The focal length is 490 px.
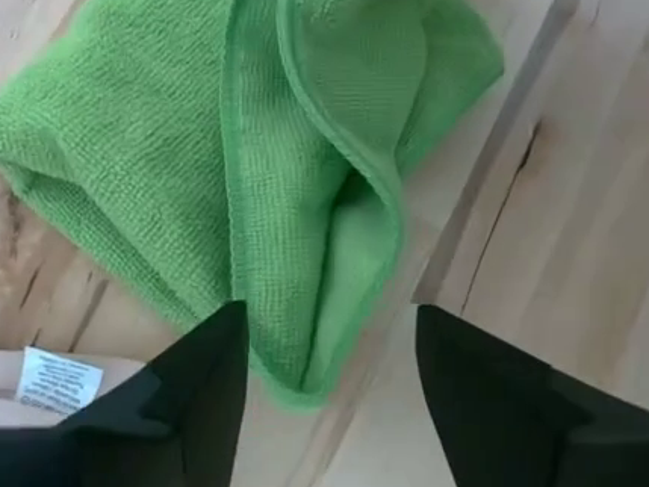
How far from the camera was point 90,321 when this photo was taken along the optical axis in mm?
171

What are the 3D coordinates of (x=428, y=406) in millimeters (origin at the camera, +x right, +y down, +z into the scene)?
(21, 32, 99)

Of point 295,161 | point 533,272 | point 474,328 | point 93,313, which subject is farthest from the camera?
point 533,272

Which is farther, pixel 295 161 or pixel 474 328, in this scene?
pixel 295 161

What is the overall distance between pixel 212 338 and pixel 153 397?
21 mm

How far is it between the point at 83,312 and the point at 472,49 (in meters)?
0.176

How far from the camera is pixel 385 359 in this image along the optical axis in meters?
0.189

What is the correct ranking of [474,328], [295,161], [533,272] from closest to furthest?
[474,328]
[295,161]
[533,272]

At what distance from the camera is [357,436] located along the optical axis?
184 millimetres

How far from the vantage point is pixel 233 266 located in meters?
0.145

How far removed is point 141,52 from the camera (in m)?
0.158

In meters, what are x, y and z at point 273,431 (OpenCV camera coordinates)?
(-0.019, 0.069, 0.179)

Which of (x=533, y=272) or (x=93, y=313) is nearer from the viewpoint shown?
(x=93, y=313)

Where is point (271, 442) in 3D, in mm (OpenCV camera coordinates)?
(-20, 73, 178)

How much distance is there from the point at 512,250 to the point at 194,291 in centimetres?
12.9

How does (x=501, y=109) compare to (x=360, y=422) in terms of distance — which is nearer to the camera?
(x=360, y=422)

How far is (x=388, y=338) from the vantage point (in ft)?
0.624

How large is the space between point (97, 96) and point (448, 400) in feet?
0.443

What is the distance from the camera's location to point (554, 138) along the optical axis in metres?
0.212

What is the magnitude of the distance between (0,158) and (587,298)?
0.736 ft

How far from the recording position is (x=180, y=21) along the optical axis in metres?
0.165

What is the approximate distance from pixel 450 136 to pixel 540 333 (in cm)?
8.7

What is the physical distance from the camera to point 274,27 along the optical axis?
0.151 metres
